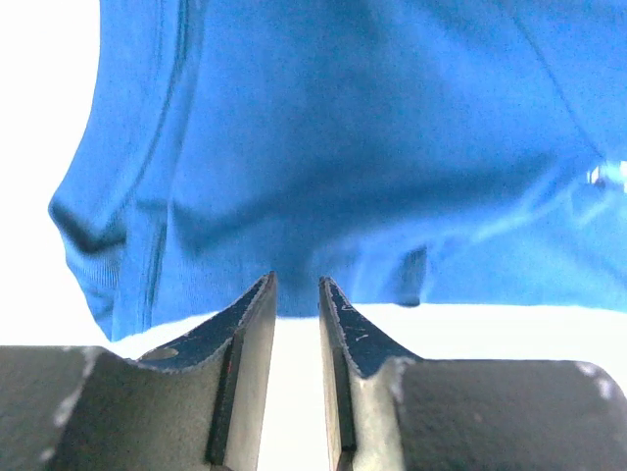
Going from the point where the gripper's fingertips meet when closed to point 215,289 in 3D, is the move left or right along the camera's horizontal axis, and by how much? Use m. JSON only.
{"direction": "left", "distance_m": 0.038}

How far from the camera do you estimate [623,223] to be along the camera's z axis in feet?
0.795

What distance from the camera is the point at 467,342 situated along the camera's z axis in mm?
296

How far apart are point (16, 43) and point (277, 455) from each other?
337mm

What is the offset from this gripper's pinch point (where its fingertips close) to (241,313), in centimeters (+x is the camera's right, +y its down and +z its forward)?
(-1.3, 0.2, -4.8)

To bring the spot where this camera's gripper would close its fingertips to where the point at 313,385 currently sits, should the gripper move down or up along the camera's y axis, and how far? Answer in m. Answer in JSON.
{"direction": "down", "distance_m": 0.091}

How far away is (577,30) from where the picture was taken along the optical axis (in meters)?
0.156

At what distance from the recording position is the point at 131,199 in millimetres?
167

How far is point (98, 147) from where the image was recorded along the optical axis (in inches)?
5.96

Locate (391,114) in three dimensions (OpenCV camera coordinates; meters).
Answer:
(0.034, -0.054, 0.166)

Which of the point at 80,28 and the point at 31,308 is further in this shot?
the point at 31,308

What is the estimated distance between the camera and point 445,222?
0.637ft

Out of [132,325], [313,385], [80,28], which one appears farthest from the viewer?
[313,385]

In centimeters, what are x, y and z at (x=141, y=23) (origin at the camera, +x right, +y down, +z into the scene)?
(-5.9, -7.4, 13.1)

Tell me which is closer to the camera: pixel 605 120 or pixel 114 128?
pixel 114 128

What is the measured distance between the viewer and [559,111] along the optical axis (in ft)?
0.585

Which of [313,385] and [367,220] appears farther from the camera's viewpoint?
[313,385]

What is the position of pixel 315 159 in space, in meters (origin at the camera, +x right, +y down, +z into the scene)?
(0.002, -0.035, 0.173)

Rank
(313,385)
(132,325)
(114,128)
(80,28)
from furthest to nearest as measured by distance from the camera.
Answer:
(313,385) → (132,325) → (114,128) → (80,28)

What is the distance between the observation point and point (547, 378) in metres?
0.032

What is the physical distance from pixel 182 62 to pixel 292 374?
207 mm

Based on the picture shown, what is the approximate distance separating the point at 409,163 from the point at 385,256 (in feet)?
0.173

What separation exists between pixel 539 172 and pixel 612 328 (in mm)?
241

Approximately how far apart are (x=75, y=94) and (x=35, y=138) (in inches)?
0.96

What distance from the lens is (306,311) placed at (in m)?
0.206

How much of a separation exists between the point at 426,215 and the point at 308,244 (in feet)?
0.201

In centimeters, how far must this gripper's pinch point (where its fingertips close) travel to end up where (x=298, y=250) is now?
3.6
